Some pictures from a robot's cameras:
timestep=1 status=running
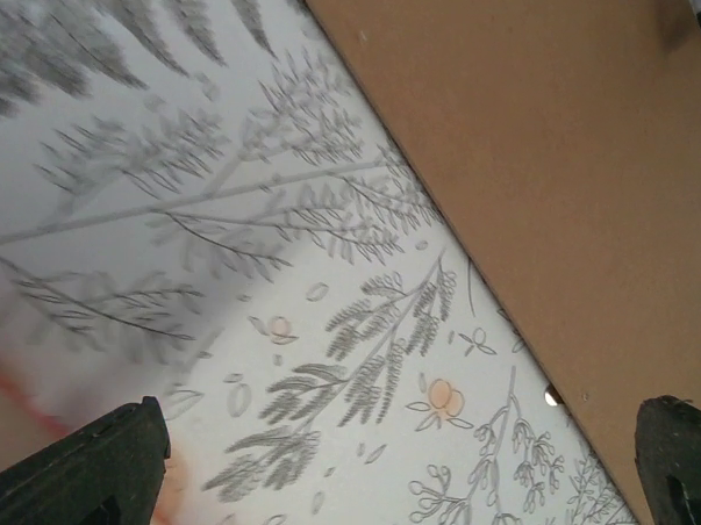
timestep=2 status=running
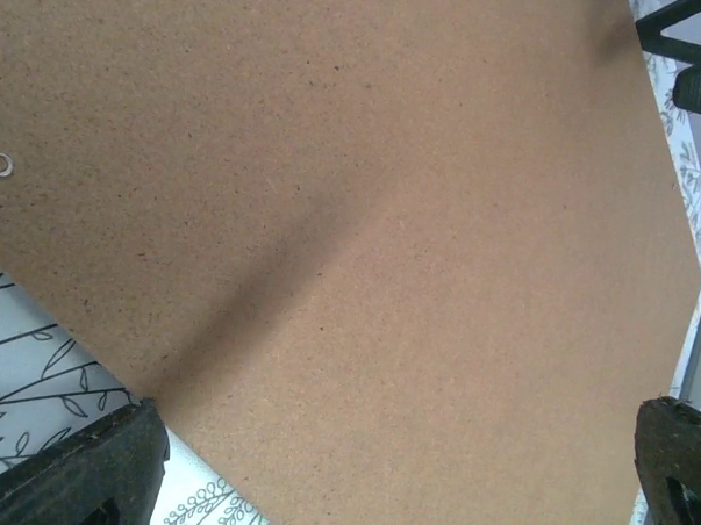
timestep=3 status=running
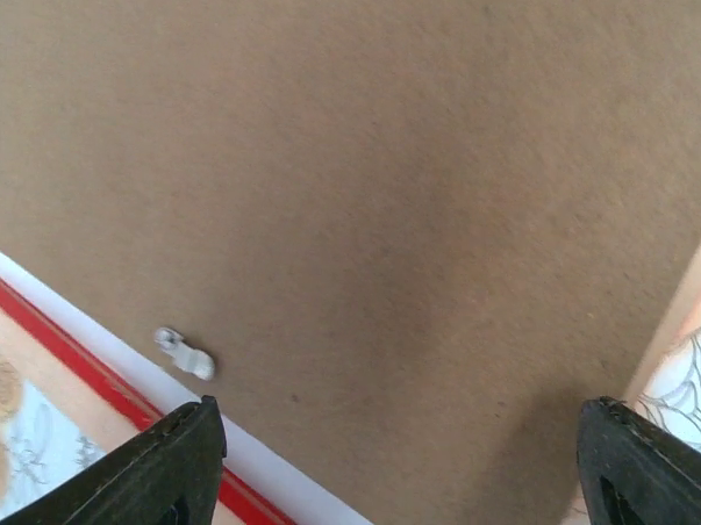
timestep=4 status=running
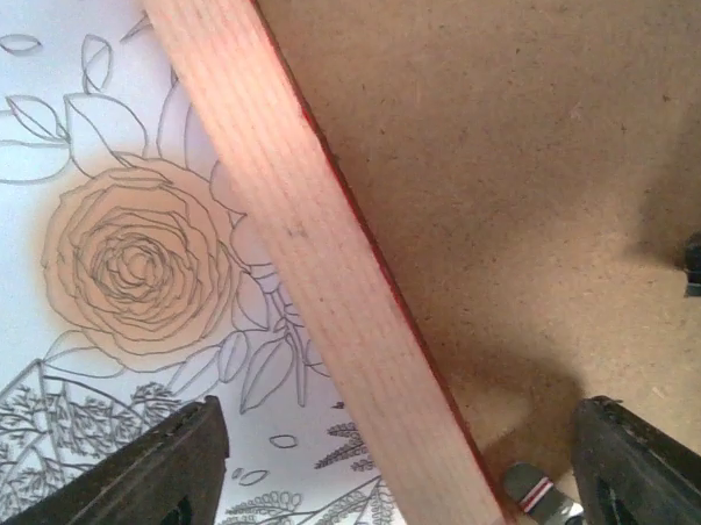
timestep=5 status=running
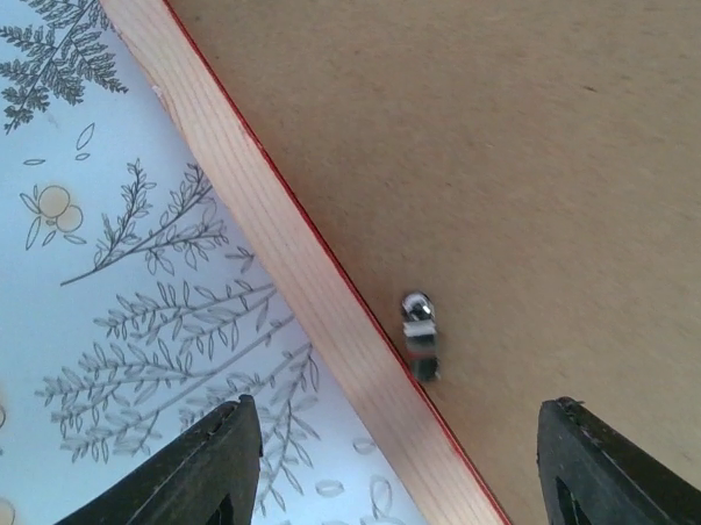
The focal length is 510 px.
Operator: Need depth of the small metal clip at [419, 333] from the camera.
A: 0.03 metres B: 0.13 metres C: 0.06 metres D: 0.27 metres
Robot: B: 0.13 metres
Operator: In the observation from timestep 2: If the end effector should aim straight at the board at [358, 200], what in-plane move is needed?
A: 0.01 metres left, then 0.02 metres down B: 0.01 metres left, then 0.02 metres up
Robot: B: 0.01 metres left, then 0.02 metres up
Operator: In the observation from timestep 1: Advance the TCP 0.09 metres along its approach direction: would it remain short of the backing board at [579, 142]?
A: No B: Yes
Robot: B: Yes
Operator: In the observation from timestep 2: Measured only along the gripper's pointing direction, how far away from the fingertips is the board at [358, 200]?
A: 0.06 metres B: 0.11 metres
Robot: A: 0.06 metres
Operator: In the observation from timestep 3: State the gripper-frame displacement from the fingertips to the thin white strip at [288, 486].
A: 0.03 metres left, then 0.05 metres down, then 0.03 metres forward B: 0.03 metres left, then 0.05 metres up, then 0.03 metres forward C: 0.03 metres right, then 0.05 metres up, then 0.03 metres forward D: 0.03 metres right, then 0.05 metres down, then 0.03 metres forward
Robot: A: 0.03 metres left, then 0.05 metres down, then 0.03 metres forward
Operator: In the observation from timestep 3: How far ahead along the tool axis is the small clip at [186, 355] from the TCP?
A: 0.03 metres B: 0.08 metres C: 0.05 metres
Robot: C: 0.05 metres
